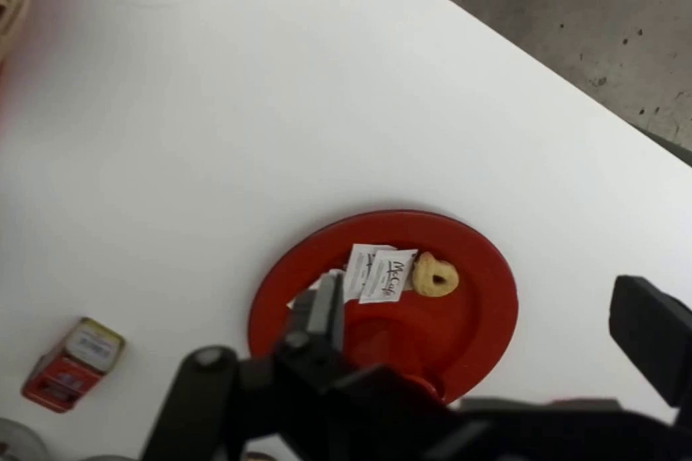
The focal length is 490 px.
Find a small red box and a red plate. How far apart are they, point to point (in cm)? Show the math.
Small red box: pixel (72, 366), depth ~ 41.4 cm
Red plate: pixel (498, 292), depth ~ 47.6 cm
Offset in the image plane ~ 37.9 cm
Depth offset = 47.6 - 41.4 = 6.2 cm
Straight-line distance = sqrt(offset in the image plane**2 + depth offset**2) = sqrt(37.9**2 + 6.2**2) = 38.4 cm
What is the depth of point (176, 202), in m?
0.399
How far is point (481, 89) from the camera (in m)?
0.387
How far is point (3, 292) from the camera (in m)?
0.417
